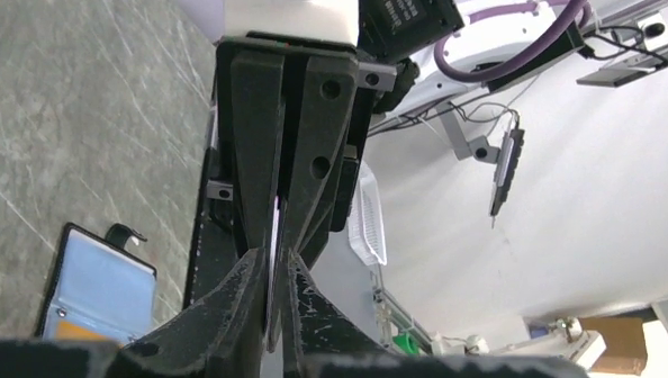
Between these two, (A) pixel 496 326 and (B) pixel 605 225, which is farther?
(A) pixel 496 326

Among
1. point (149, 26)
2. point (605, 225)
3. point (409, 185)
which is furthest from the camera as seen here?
point (605, 225)

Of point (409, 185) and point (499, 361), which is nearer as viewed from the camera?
point (499, 361)

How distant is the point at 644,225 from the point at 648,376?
94.0 cm

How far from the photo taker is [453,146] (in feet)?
3.403

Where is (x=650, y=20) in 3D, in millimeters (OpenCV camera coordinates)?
(540, -287, 880)

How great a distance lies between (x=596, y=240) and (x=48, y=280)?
1897mm

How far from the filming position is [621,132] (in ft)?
4.412

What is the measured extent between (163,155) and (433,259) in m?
1.447

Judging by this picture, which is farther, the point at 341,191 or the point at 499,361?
the point at 341,191

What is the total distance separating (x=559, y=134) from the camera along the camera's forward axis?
132.3cm

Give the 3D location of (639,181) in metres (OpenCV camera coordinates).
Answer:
(0.926, -0.021, 1.551)

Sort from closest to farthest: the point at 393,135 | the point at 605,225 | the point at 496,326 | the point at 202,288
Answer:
the point at 202,288 < the point at 393,135 < the point at 605,225 < the point at 496,326

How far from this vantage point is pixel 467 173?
143.2 cm

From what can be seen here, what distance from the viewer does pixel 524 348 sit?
1150 millimetres

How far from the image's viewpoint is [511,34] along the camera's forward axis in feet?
1.412

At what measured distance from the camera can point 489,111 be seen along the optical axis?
3.374 feet

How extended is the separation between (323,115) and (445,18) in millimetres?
106

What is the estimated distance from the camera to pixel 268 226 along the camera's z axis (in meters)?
0.205

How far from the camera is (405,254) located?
1.794 meters

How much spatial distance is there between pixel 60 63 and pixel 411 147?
977 millimetres

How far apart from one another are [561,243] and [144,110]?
1688 mm

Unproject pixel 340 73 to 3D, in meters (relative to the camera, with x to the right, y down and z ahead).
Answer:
(0.002, -0.046, 0.197)
